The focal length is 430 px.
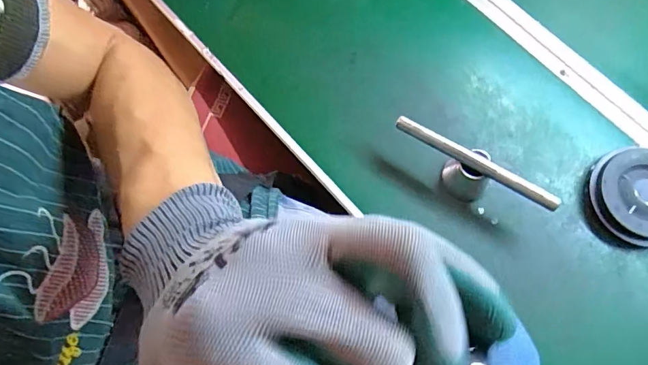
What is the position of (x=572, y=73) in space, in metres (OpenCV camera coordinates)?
(0.342, -0.149, 0.565)

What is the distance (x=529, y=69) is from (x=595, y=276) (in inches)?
11.25

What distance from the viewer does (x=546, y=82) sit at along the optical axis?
572mm

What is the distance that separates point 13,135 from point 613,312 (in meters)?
0.587

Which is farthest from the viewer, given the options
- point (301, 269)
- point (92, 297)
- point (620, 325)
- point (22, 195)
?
point (620, 325)

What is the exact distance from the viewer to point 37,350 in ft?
0.906

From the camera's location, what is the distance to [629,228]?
0.477 metres

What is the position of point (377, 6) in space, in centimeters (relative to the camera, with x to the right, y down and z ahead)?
(7.9, -25.2, 61.6)

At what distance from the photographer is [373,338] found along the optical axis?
0.119 meters

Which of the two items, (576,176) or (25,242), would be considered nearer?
(25,242)

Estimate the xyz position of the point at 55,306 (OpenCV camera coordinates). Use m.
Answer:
(-0.170, 0.080, 0.296)

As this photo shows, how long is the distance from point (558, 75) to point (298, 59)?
0.398m

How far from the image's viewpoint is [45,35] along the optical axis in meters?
0.259

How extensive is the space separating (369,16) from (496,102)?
22.1cm

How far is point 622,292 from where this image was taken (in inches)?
19.11

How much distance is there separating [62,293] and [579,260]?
1.696ft

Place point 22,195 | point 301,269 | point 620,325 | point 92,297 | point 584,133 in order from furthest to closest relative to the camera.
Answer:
point 584,133, point 620,325, point 92,297, point 22,195, point 301,269

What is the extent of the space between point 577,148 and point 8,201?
57.3cm

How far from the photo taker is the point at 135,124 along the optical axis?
27.0 centimetres

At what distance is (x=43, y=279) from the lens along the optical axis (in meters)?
0.279

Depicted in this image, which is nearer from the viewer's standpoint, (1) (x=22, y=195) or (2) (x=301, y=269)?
(2) (x=301, y=269)

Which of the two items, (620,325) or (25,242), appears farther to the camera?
(620,325)

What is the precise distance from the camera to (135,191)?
234mm
